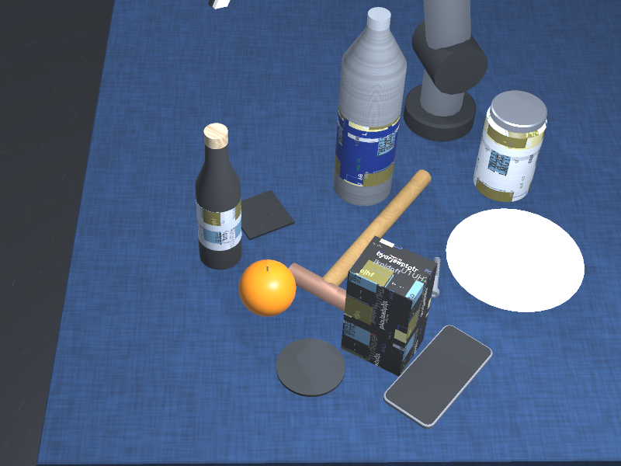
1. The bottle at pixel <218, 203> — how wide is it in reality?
6 cm
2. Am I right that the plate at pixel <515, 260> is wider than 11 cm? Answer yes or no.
yes
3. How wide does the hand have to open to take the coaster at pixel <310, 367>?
9 cm
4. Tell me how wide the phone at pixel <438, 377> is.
7 cm
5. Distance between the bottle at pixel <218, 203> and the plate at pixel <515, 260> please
43 cm
